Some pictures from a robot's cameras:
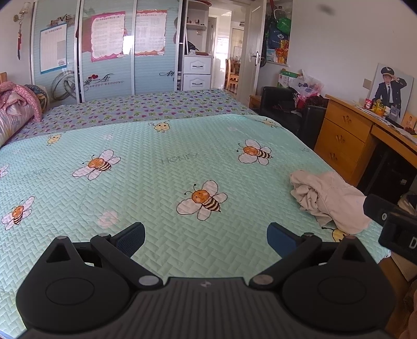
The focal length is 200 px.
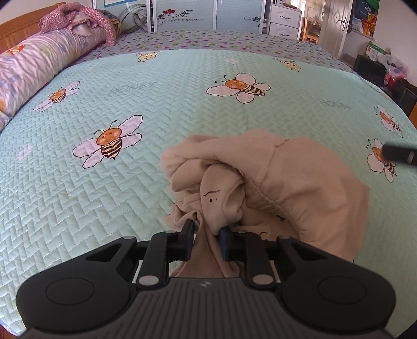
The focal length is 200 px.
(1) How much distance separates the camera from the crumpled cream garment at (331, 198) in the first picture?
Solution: around 40.5 cm
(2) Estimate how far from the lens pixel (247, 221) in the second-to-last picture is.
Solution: around 42.3 cm
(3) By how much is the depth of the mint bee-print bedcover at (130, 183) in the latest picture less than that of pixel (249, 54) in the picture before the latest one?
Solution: 212.3 cm
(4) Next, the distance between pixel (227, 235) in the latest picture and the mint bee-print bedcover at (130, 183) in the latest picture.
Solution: around 17.8 cm
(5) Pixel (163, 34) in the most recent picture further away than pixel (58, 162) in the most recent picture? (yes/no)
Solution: yes
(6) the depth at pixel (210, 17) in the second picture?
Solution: around 157.2 cm
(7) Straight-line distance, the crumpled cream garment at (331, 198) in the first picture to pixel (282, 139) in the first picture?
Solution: around 47.4 cm
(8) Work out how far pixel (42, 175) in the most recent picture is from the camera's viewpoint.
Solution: around 25.1 cm
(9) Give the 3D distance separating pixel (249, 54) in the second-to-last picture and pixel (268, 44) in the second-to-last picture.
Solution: around 34.4 cm
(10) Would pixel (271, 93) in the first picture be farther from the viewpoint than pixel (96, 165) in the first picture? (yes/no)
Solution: yes
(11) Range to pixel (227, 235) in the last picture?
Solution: around 11.1 cm
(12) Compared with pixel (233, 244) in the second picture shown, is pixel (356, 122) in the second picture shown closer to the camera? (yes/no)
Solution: no
